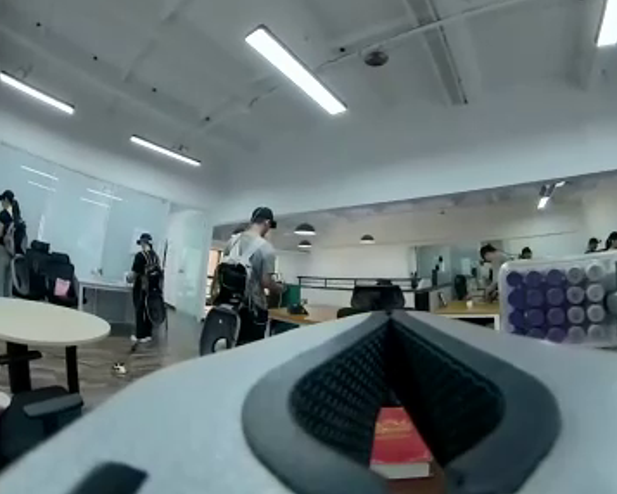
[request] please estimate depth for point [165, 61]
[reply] I'd estimate 296 cm.
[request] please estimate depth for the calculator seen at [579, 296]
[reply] I'd estimate 16 cm.
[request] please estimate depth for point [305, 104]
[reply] I'd estimate 364 cm.
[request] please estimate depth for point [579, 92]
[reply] I'd estimate 158 cm.
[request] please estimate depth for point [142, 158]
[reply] I'd estimate 473 cm.
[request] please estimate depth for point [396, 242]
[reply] I'd estimate 548 cm.
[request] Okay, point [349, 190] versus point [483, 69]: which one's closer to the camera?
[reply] Point [483, 69] is the nearer one.
